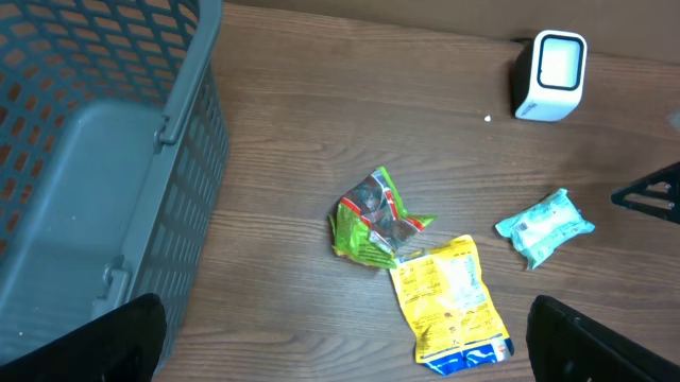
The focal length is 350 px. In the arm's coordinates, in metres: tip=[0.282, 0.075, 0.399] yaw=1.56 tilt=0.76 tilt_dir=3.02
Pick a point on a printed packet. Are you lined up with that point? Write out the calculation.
Printed packet: pixel (452, 316)
Going straight down, the gripper lands at: (309, 301)
Error right in the picture: about 0.197 m
Error up in the picture: about -0.018 m
Picture right, in the arm's axes = (cos(yaw), sin(yaw)) = (cos(1.56), sin(1.56)) = (0.011, 1.000)
Picture up, in the arm's axes = (-sin(yaw), cos(yaw)) = (-1.000, 0.011)
Move = error right * picture right + error up * picture up = 0.197 * (0.011, 1.000) + (-0.018) * (-1.000, 0.011) = (0.020, 0.197) m
Target = tip + move = (0.282, 0.075) + (0.020, 0.197) = (0.302, 0.272) m
Distance to move = sqrt(0.020^2 + 0.197^2) = 0.198 m
Lined up (within 0.02 m)? 0.198 >= 0.02, so no
